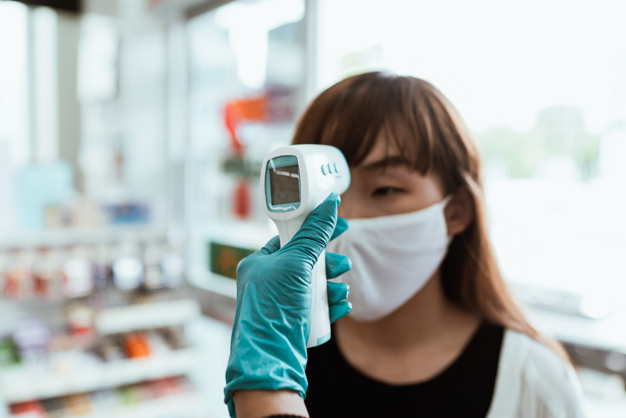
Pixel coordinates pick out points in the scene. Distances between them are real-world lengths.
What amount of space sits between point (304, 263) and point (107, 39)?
3.50 m

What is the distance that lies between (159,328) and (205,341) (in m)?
0.52

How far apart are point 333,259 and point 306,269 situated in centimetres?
14

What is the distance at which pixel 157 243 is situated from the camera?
2.85 metres

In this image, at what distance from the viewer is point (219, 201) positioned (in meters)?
3.60

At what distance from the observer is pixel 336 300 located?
2.62 ft

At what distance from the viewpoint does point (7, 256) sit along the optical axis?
2.34 metres

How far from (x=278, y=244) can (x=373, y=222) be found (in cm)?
28

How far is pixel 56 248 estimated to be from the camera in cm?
252

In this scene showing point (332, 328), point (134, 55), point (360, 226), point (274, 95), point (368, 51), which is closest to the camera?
point (360, 226)

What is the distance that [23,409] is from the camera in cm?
229

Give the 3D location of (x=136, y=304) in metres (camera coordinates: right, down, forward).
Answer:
(-1.01, 0.54, 2.68)

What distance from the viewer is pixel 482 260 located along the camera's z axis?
1.18 meters

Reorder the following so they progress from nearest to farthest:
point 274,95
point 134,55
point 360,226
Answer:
point 360,226, point 274,95, point 134,55

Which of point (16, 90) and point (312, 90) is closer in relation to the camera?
point (312, 90)

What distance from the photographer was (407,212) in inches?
41.6

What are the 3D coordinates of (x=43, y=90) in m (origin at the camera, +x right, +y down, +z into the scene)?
(-2.28, -1.00, 3.96)

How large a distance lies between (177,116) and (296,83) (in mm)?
1323

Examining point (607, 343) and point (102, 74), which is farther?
point (102, 74)

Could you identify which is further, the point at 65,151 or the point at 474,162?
the point at 65,151

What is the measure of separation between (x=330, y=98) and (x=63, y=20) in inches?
144

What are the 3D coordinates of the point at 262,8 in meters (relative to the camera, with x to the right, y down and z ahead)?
(-0.33, -1.32, 3.09)

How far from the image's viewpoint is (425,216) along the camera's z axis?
3.47ft
